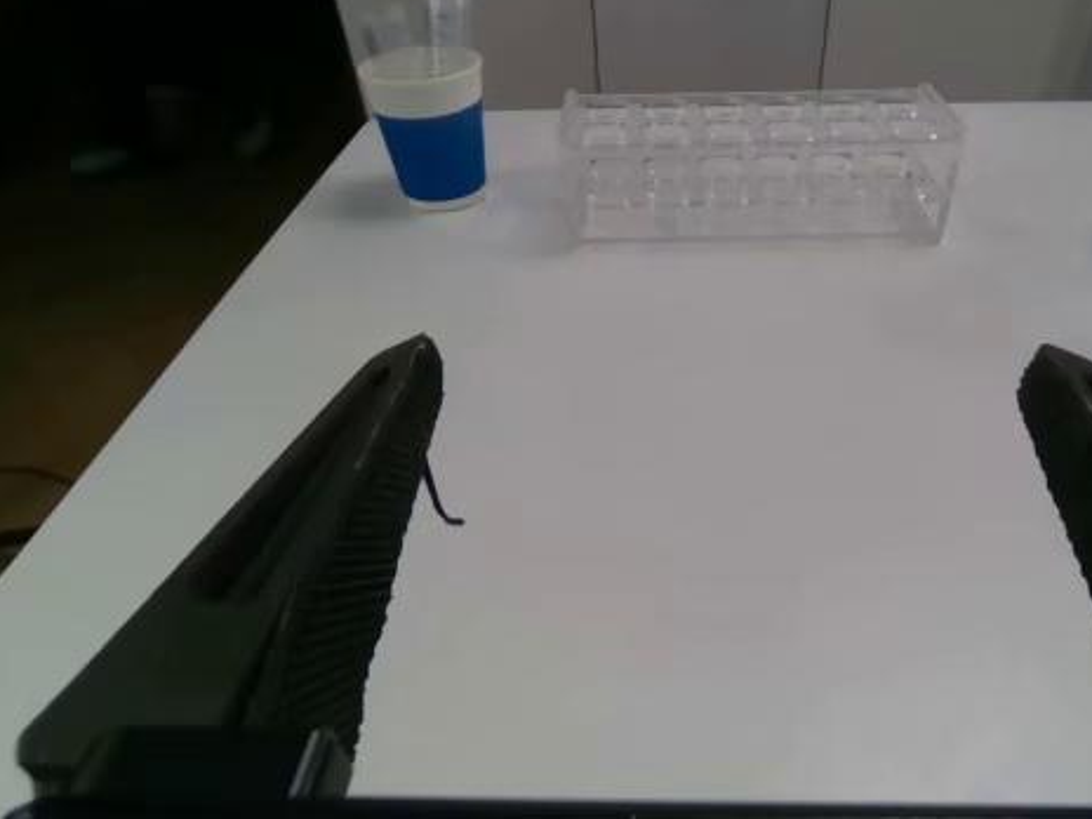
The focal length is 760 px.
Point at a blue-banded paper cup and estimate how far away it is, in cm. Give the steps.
Location: (420, 81)
Edges: (419, 47), (425, 207)
Apparent size = √((425 - 419)² + (207 - 47)²) = 160 px
True size ≈ 10.1 cm
Distance from the camera = focal length · true size / apparent size = 760 · 10.1 / 160 = 48.0 cm
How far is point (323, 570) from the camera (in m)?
0.080
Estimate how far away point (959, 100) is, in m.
1.189
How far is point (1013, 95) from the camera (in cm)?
112.4
